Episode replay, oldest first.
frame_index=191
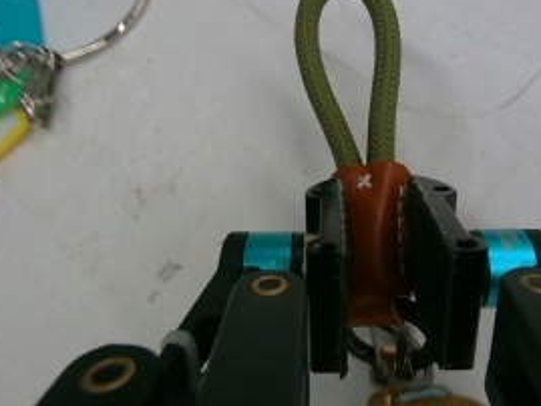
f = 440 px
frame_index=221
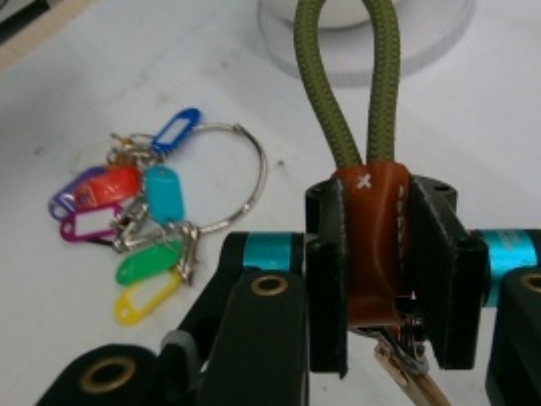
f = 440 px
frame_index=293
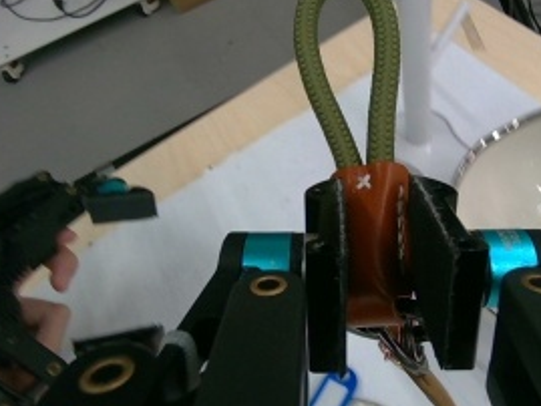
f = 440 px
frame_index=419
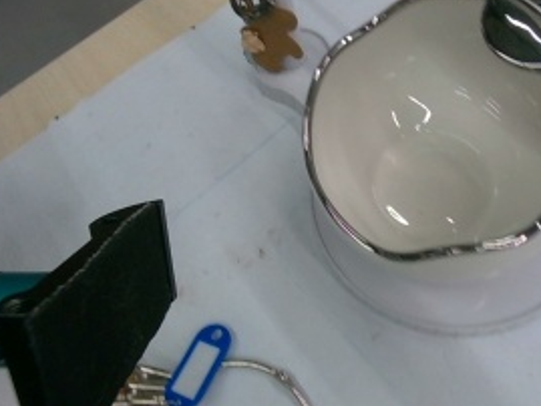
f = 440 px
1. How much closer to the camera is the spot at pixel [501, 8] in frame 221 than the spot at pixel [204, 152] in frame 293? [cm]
15.8 centimeters
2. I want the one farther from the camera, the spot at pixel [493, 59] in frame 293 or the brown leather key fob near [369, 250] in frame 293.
the spot at pixel [493, 59] in frame 293
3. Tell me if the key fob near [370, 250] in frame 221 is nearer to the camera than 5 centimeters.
no
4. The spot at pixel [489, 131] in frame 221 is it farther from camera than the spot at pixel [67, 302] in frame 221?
no
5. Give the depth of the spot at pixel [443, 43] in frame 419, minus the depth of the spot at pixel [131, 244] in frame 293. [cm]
-18.6 centimeters
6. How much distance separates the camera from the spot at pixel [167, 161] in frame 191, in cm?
approx. 17.5 centimeters
